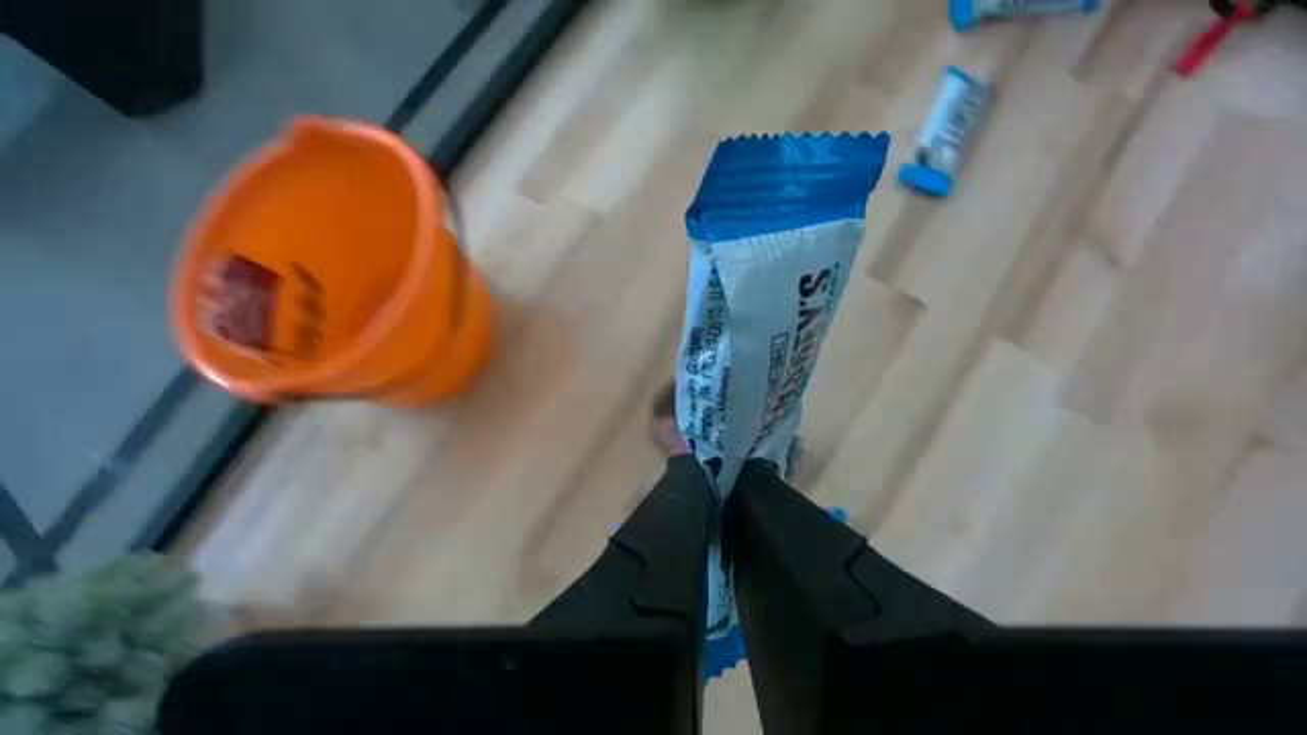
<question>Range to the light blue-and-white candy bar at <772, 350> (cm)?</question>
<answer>About 9.3 centimetres.</answer>
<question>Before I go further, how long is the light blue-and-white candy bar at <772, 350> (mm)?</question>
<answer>About 47 millimetres.</answer>
